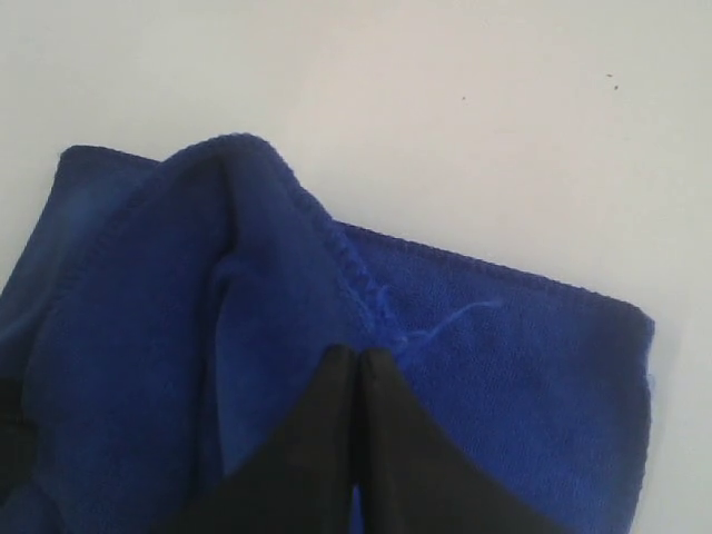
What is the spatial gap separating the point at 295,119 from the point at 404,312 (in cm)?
11.2

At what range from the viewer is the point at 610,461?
0.19 m

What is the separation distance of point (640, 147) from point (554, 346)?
8.8 centimetres

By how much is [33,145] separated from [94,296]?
12.6 centimetres

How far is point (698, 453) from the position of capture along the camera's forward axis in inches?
7.24

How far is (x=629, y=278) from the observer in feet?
0.68

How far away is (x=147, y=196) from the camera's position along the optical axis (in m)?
0.24

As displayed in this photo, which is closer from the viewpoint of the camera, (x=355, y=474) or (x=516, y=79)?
(x=355, y=474)

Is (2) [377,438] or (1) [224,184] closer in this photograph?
(2) [377,438]

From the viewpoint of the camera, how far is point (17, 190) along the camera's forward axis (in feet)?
0.97

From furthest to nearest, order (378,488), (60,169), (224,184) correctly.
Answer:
(60,169) > (224,184) > (378,488)

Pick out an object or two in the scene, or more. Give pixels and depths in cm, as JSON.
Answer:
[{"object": "towel", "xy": [534, 377], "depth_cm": 20.2}]

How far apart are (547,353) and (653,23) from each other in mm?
150

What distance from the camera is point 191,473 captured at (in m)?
0.21

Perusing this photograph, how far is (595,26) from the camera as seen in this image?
0.24 m

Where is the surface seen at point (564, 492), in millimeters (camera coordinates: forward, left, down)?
(188, -71, 85)

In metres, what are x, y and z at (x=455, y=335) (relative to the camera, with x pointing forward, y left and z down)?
(0.211, -0.039, 0.036)

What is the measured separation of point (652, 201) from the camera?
0.701ft
